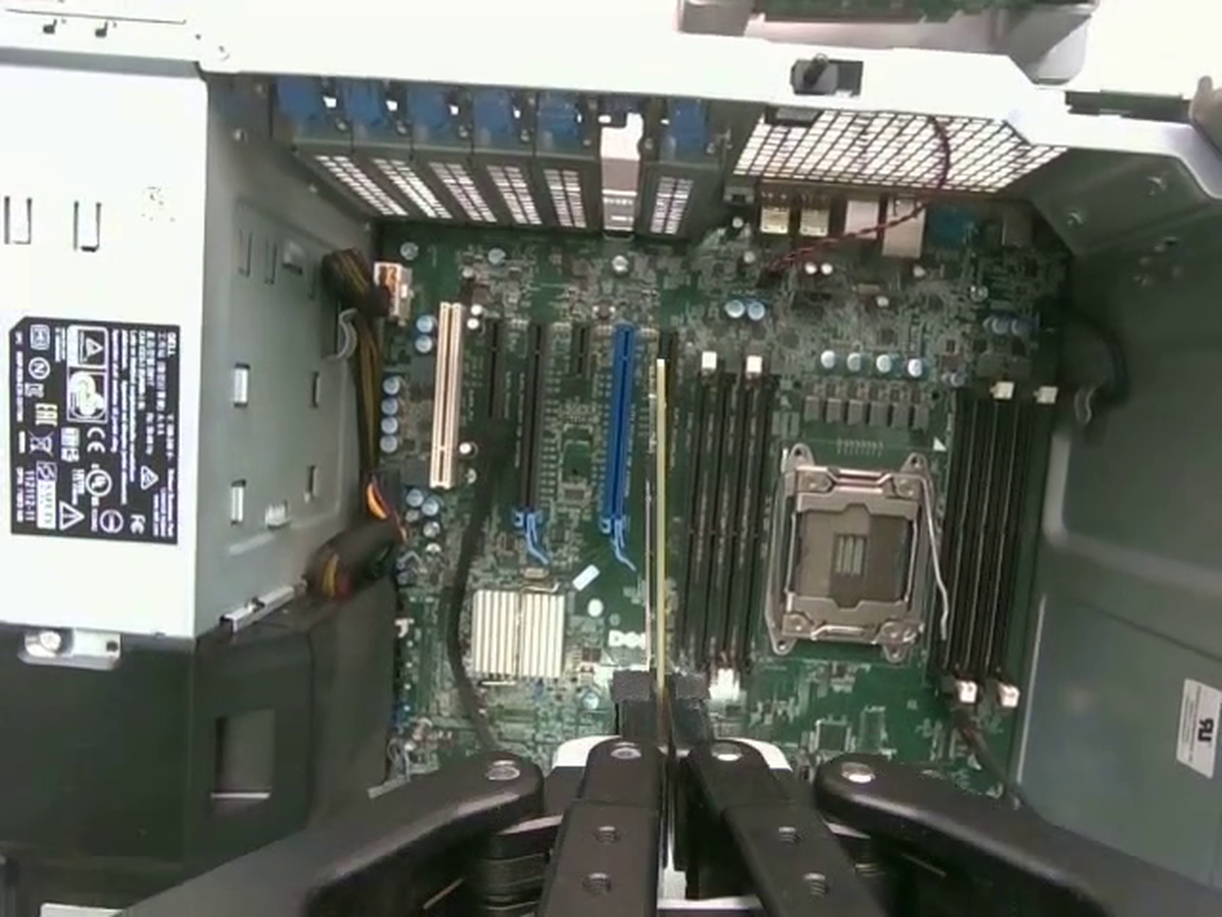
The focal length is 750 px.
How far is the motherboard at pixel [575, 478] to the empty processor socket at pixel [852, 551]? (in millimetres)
138
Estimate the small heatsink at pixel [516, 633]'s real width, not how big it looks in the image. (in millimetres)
44
